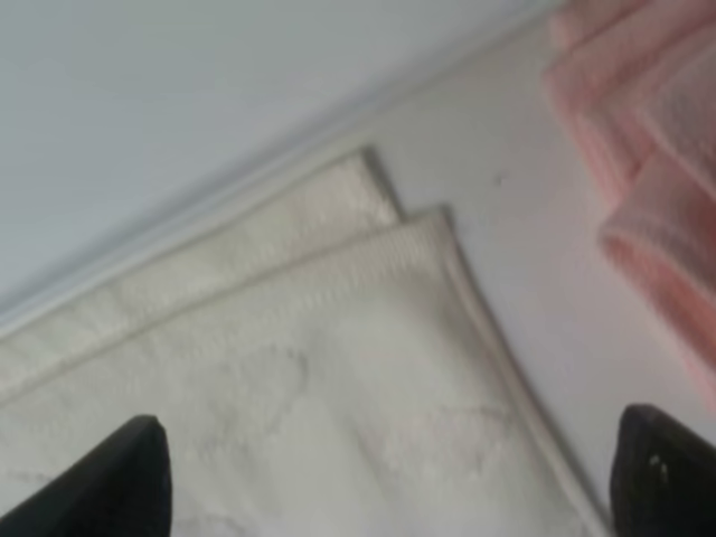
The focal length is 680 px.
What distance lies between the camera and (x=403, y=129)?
18.9cm

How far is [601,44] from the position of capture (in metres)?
0.18

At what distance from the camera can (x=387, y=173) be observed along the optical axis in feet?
0.63

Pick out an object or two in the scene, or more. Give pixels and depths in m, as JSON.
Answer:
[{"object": "cream-white towel", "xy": [280, 425], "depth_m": 0.213}]

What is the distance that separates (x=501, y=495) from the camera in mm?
217

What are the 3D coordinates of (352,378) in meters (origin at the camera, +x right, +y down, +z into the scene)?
(-0.001, 0.035, 0.208)

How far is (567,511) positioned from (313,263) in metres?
0.11

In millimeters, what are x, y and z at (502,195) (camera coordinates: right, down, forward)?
(41, -20, 193)

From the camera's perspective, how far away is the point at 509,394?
0.683ft

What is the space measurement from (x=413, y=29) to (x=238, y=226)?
0.239 feet

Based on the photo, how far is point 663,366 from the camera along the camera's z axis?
20.5 cm

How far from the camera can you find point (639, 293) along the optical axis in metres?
0.20

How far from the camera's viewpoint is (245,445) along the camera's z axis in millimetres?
215

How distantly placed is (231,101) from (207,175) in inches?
0.86

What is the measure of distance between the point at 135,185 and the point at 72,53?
0.04 m
